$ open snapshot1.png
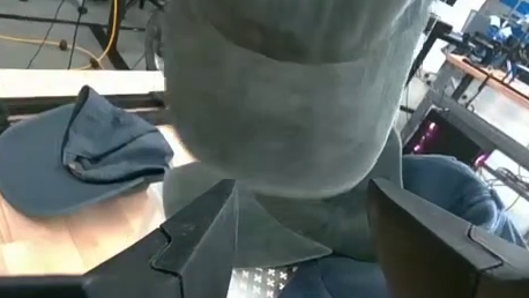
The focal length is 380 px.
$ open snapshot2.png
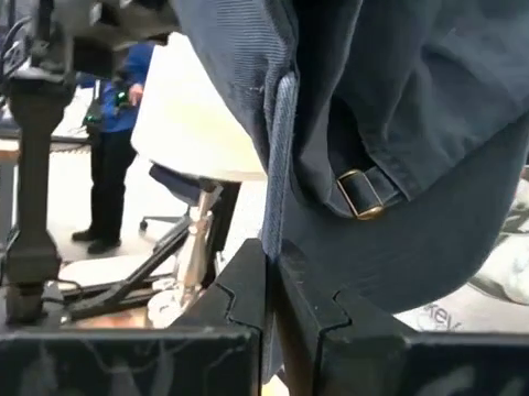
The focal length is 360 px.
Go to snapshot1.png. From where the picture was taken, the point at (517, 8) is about three hundred seventeen centimetres away.
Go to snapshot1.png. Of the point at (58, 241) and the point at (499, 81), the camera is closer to the point at (58, 241).
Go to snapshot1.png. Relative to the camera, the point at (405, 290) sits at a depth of eight centimetres.
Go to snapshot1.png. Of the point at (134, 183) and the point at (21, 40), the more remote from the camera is the point at (21, 40).
